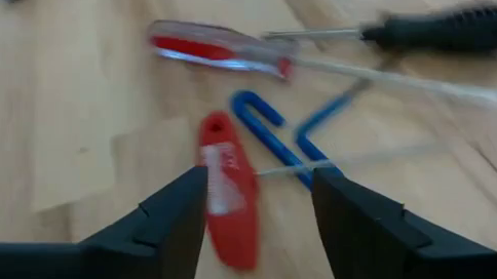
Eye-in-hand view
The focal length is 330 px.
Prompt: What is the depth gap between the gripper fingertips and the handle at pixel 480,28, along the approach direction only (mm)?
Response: 100 millimetres

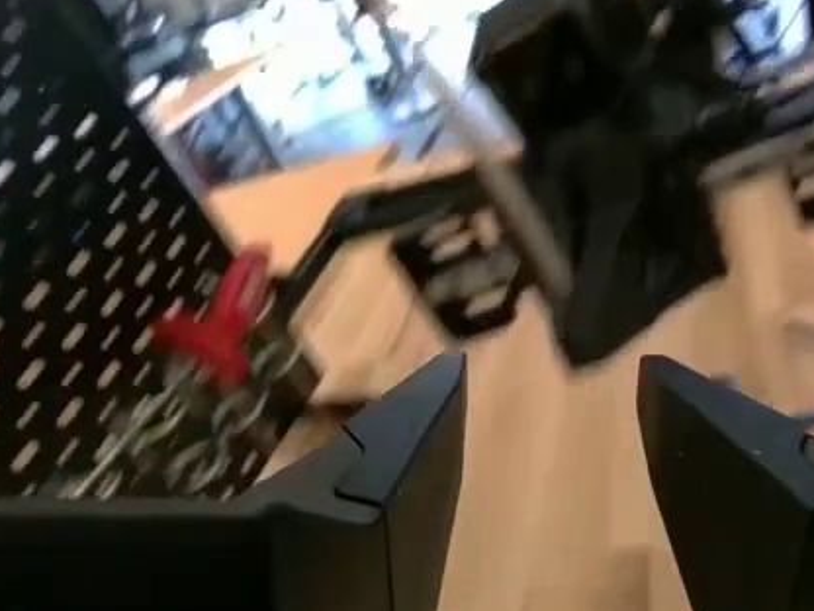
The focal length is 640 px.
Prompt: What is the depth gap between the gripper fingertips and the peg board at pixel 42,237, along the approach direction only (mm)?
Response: 188 millimetres

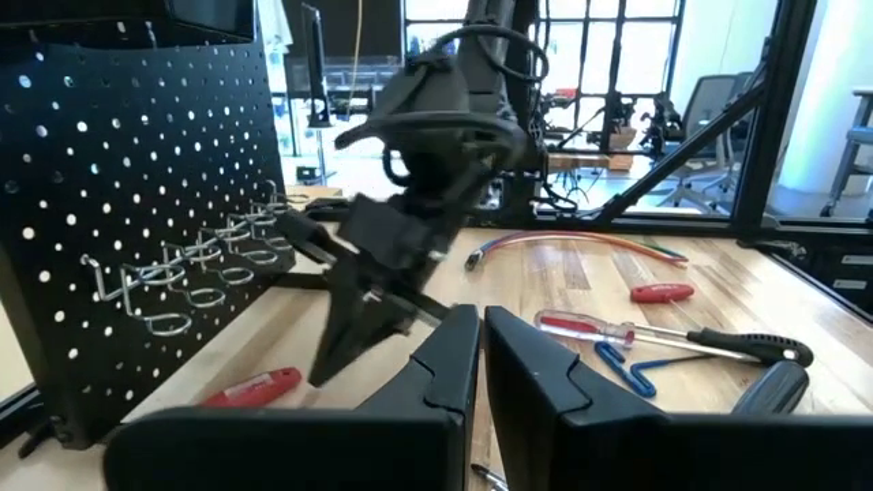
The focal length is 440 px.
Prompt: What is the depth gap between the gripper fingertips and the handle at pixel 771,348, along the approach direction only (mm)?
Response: 251 millimetres

